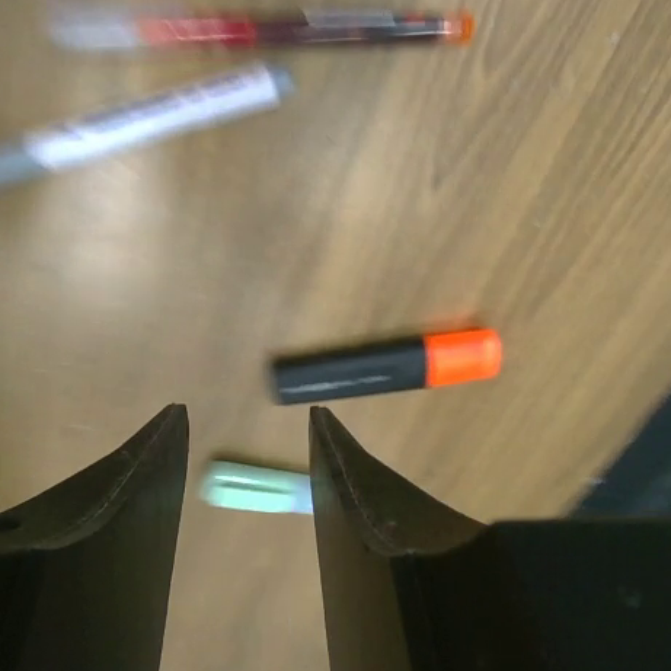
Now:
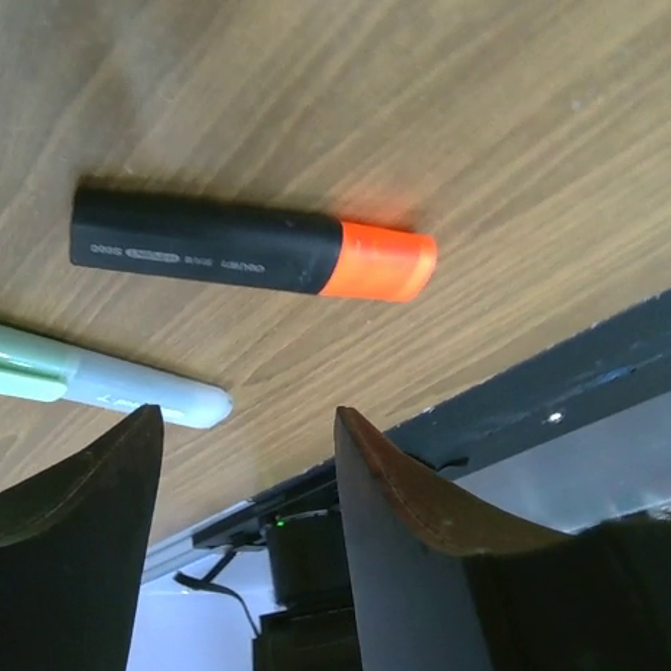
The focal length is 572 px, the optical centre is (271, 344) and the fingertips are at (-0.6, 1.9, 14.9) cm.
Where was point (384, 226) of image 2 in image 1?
[457, 330]
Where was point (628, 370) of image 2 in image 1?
out of view
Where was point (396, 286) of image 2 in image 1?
[476, 367]
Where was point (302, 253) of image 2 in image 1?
[405, 362]
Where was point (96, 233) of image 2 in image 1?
[286, 383]
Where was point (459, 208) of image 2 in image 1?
[504, 305]
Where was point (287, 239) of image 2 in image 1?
[392, 356]
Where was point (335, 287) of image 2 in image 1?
[436, 378]
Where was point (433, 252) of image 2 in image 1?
[494, 338]
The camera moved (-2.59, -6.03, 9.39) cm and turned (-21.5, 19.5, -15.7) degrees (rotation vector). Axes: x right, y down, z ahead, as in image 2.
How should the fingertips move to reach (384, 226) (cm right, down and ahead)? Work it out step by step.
Same point in image 1: (457, 330)
Lens distortion: small
Without the rotation = (457, 330) rotated by (21.5, -19.5, 15.7) degrees = (289, 137)
Disparity in x = 289 - 384 = -95 px
Pixels from centre = 289 - 271 = 18 px
Depth = (focal length · move right - pixels from centre · move ahead) / disparity = (572 · (-2.59) - 18 · 9.39) / (-95) = (-1481.48 - 169.02) / (-95) = -1650.5 / (-95) = 17.4 cm
Right of the camera = (x - centre x) · depth / focal length = (384 - 271) · 17.4 / 572 = 3.4 cm
Down from the camera = (y - centre y) · depth / focal length = (226 - 344) · 17.4 / 572 = -3.6 cm
Offset = (right, down, depth) - fingertips = (3.4, -3.6, 17.4) - (-0.6, 1.9, 14.9) = (4.0, -5.5, 2.5) cm
Is that point where the fingertips would close? no
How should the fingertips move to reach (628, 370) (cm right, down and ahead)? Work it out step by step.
Same point in image 1: out of view, so can't triangulate
Depth by eye ≈ 30.2 cm
Right of the camera ≈ 19.1 cm
Down from the camera ≈ 1.4 cm
Offset = (right, down, depth) - fingertips = (19.1, 1.4, 30.2) - (-0.6, 1.9, 14.9) = (19.7, -0.5, 15.3) cm
Is that point where the fingertips would close? no
